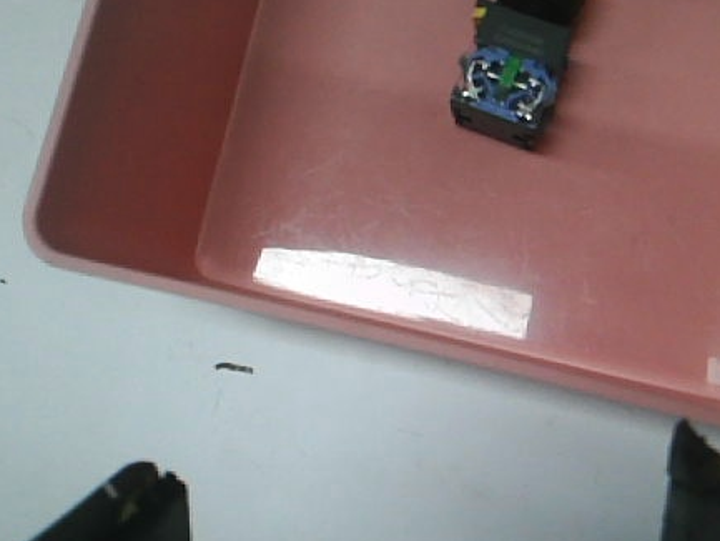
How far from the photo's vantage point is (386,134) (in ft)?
1.072

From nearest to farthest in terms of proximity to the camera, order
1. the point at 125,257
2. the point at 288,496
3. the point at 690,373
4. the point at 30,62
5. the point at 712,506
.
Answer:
the point at 712,506
the point at 125,257
the point at 690,373
the point at 288,496
the point at 30,62

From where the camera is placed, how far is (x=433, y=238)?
0.317 metres

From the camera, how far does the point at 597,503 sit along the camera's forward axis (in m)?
0.298

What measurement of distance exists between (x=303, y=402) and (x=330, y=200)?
8.0cm

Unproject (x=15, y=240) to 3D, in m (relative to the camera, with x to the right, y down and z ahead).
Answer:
(-0.141, -0.012, 0.349)

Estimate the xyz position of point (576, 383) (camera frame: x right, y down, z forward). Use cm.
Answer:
(6.3, 3.3, 23.5)

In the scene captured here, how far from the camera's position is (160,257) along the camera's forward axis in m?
0.302

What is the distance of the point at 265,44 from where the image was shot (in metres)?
0.340

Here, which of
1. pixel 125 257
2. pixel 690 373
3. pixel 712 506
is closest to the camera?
pixel 712 506

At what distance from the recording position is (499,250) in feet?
1.026

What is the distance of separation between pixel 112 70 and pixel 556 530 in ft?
0.720

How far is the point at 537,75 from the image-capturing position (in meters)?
0.294

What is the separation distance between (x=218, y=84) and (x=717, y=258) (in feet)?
0.657

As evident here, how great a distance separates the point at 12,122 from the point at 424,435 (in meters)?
0.216

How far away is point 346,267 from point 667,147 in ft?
0.432

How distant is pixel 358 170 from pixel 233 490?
13.4cm

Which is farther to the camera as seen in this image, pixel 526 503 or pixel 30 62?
pixel 30 62

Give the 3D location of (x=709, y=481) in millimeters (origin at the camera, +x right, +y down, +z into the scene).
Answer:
(42, 26, 97)

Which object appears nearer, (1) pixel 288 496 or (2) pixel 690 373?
(2) pixel 690 373

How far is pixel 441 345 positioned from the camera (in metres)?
0.228

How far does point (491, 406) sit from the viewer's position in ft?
1.009

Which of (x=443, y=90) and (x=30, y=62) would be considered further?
(x=30, y=62)
